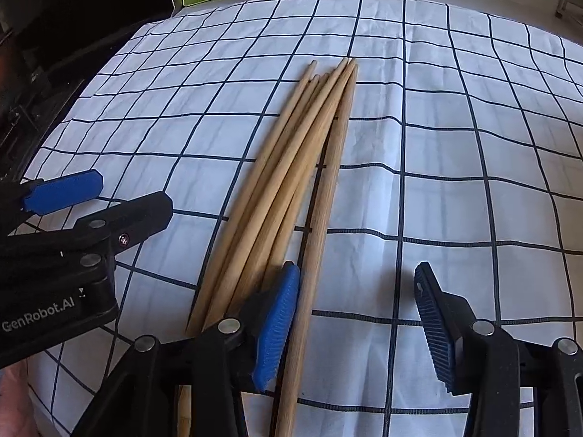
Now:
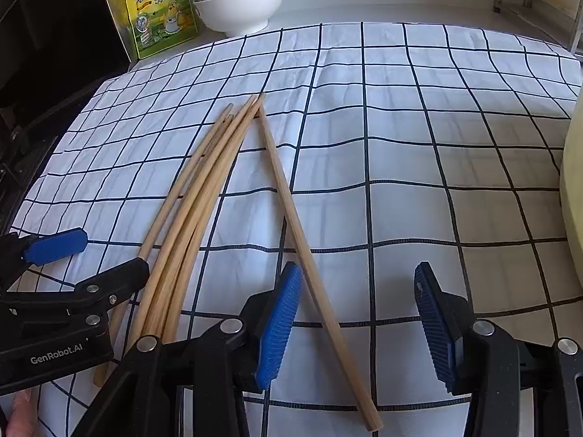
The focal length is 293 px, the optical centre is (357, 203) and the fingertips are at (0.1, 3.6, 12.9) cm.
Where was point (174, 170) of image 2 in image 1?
[249, 128]
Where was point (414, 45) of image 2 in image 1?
[498, 38]
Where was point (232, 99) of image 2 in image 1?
[315, 58]
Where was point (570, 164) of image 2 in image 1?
out of view
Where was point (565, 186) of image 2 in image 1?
out of view
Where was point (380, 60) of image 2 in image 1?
[469, 48]
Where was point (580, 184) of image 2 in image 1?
out of view
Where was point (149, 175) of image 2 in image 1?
[214, 131]
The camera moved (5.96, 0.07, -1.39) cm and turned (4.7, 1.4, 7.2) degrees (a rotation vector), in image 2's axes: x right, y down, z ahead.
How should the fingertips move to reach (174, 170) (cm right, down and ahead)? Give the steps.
Same point in image 1: (249, 128)
Lens distortion: too large to triangulate
Depth by eye ≈ 18.8 cm
Right of the camera ≈ -13.8 cm
Down from the camera ≈ -2.5 cm
Offset = (right, down, depth) − fingertips = (-13.8, -2.5, 18.8) − (0.1, 3.6, 12.9) = (-13.9, -6.1, 5.9) cm
Between the fingers? no
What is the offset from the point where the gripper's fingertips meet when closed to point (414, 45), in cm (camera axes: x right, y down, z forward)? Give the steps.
Same point in image 1: (498, 38)
Lens distortion: too large to triangulate
Depth by eye ≈ 27.7 cm
Right of the camera ≈ 6.1 cm
Down from the camera ≈ -17.0 cm
Offset = (right, down, depth) − fingertips = (6.1, -17.0, 27.7) − (0.1, 3.6, 12.9) = (6.0, -20.6, 14.8) cm
Between the fingers? no
